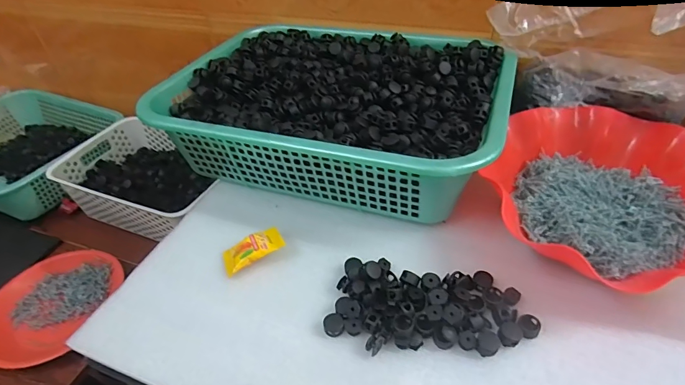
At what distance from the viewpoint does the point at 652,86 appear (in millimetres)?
401

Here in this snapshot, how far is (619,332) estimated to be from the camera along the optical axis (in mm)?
314

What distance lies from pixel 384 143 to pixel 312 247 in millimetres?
125

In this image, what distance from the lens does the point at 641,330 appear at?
0.315 meters

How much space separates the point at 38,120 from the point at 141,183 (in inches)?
22.54

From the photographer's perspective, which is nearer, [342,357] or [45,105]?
[342,357]

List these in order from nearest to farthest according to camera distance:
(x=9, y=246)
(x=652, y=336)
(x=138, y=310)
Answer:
1. (x=652, y=336)
2. (x=138, y=310)
3. (x=9, y=246)

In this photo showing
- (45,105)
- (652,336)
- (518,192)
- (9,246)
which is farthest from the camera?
(45,105)

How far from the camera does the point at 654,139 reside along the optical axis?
41.1 centimetres

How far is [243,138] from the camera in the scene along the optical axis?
0.398 meters

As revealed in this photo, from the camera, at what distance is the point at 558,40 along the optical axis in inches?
18.88

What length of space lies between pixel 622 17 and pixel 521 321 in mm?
373

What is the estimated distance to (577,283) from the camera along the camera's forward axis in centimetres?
34.7

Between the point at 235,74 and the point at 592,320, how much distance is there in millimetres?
466

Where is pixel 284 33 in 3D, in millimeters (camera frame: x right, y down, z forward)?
(-83, -229, 577)

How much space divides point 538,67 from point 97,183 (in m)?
0.709

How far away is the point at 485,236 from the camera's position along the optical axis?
390 millimetres

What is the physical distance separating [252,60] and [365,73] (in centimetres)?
18.2

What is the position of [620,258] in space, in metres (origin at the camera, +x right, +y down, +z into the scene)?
(0.229, 0.054, 0.332)

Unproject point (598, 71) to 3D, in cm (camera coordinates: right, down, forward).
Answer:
(25.8, -12.2, 40.5)

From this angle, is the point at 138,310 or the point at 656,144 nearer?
the point at 138,310

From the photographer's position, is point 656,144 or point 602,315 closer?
point 602,315

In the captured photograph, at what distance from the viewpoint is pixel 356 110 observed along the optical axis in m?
0.449
